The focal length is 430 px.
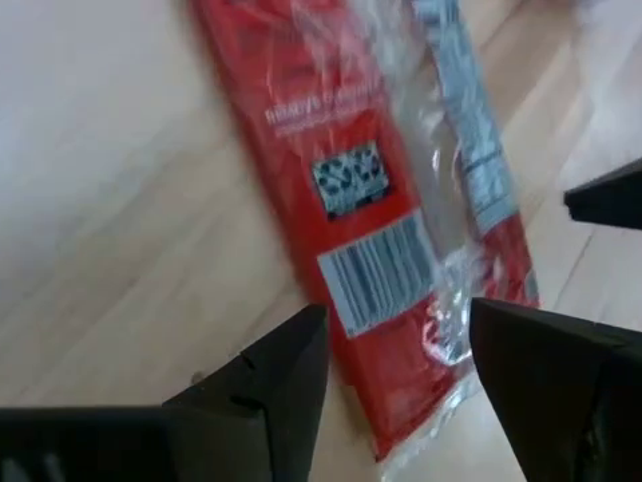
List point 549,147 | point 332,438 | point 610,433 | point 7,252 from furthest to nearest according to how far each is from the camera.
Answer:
point 549,147
point 332,438
point 7,252
point 610,433

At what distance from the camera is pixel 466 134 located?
163 mm

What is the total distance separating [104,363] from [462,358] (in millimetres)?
113

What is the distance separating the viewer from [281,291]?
12.5 cm

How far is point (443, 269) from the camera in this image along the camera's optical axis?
15.0cm

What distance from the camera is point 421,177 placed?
14.7 centimetres

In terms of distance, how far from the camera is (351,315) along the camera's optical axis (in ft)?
0.428

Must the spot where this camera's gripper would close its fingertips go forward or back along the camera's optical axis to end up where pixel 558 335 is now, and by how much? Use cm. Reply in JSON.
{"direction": "back", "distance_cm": 4.0}

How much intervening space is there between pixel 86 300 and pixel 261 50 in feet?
0.254

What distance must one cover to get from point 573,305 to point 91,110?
0.751 feet

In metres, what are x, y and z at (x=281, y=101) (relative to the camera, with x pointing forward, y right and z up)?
(0.123, -0.011, 0.039)

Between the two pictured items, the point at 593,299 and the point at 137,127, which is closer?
the point at 137,127

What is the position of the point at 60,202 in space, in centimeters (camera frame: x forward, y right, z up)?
(9.8, -5.6, 0.8)

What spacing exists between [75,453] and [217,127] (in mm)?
93

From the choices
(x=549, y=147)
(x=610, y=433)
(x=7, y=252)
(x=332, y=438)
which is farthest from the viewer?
(x=549, y=147)

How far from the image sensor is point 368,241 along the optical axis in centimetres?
13.3

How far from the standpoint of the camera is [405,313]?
0.140 meters

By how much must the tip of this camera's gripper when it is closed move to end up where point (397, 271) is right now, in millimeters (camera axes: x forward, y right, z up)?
(30, 5, 10)

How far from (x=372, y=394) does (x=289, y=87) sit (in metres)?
0.095

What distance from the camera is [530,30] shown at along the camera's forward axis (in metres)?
0.212

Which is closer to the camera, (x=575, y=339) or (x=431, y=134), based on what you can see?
(x=575, y=339)

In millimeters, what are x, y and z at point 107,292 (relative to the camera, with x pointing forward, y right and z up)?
(102, -48, -12)

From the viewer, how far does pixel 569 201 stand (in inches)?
5.76

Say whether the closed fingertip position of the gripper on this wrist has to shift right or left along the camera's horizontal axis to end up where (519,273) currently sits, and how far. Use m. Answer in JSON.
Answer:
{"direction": "right", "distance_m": 0.066}

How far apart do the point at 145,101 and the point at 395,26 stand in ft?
0.283

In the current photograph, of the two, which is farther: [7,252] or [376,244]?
[376,244]

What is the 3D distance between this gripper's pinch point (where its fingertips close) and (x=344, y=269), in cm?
2.8
